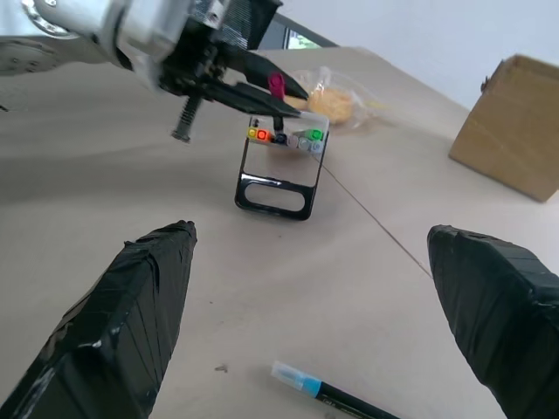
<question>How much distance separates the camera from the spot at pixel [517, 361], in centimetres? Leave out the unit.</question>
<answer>6.4</answer>
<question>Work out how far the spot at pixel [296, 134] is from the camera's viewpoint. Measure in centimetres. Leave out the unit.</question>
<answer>30.3</answer>
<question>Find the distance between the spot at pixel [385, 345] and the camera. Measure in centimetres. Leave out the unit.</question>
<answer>25.6</answer>
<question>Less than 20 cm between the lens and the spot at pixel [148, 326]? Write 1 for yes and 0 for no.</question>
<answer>1</answer>
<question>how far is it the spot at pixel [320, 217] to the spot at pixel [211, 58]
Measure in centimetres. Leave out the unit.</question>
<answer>17.8</answer>
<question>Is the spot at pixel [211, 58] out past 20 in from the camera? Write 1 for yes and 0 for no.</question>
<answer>0</answer>
